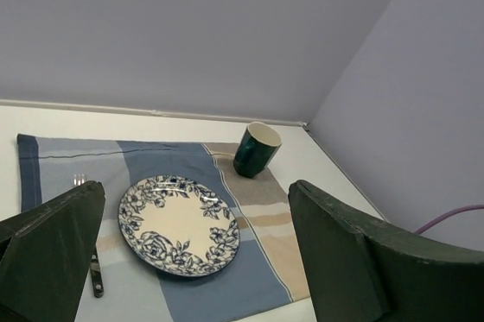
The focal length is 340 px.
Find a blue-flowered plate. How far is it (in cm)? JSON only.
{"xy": [177, 225], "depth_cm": 58.3}
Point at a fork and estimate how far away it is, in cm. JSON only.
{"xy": [95, 273], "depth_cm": 46.6}
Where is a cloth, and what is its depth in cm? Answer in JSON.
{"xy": [149, 307], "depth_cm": 46.1}
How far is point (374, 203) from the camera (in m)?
0.938
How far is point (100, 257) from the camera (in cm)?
49.0
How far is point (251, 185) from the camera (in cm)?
75.2
